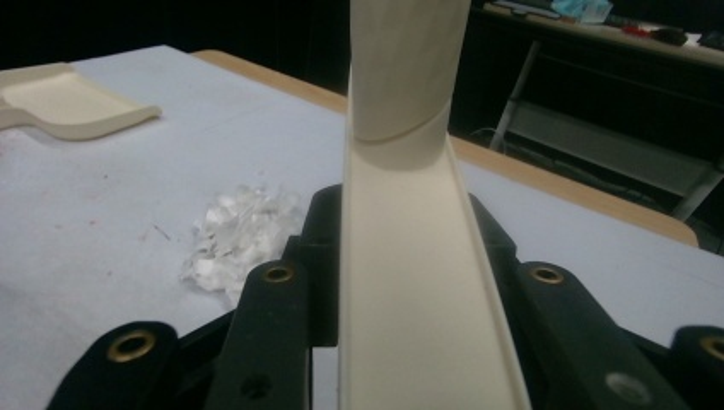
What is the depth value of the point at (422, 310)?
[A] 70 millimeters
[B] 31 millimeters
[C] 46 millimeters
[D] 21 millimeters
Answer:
A
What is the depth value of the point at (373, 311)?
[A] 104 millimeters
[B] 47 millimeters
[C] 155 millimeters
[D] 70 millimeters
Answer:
D
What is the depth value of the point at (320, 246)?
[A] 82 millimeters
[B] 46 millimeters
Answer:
A
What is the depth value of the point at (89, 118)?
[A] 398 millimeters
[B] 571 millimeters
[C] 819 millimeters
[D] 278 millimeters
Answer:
A
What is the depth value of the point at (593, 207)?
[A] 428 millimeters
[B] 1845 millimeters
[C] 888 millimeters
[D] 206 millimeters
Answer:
A
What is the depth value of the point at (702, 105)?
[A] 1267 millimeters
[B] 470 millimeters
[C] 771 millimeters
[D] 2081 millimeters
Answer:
A
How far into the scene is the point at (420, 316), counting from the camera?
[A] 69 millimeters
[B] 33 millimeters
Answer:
A
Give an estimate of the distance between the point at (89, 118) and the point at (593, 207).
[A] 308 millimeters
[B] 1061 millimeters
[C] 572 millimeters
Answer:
C
